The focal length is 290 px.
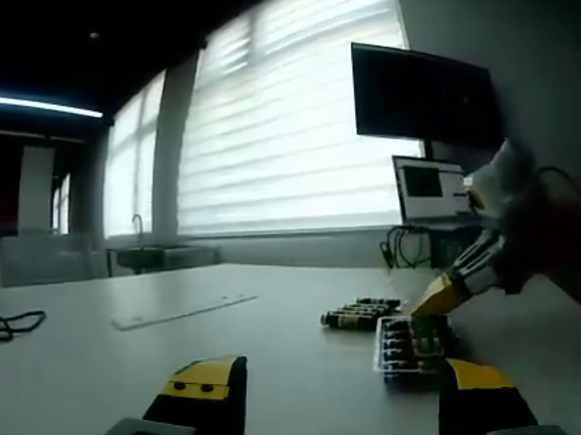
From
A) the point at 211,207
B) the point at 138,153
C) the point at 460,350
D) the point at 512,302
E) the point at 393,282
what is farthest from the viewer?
the point at 138,153

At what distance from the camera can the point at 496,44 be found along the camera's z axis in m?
0.970

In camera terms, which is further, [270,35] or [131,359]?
[270,35]

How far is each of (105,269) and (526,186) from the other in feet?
9.182

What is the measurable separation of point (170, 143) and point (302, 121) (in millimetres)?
1436

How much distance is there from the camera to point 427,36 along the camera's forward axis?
1.180 metres

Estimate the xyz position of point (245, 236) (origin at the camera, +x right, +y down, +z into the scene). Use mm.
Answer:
(-277, 111, 1789)

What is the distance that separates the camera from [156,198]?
8.245ft

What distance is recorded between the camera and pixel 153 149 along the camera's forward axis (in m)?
2.676

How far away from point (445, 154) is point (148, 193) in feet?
8.477

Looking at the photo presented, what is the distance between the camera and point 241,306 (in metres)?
0.499

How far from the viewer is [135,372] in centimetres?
22.5

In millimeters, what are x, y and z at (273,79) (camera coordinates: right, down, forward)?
(-139, -916, 1793)

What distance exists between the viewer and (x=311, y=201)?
1554 mm

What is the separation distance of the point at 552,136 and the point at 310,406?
1371 millimetres

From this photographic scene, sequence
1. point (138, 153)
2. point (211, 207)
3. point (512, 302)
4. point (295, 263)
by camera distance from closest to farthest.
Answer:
point (512, 302)
point (295, 263)
point (211, 207)
point (138, 153)

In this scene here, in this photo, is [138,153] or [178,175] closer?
[178,175]

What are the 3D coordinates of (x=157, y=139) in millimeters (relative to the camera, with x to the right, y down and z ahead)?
(-1326, -772, 2613)

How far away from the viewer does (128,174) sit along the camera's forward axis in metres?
3.017

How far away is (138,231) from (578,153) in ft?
10.339

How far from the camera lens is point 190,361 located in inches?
10.30

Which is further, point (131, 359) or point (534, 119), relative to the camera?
point (534, 119)

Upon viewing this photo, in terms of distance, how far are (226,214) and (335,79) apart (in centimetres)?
108.7
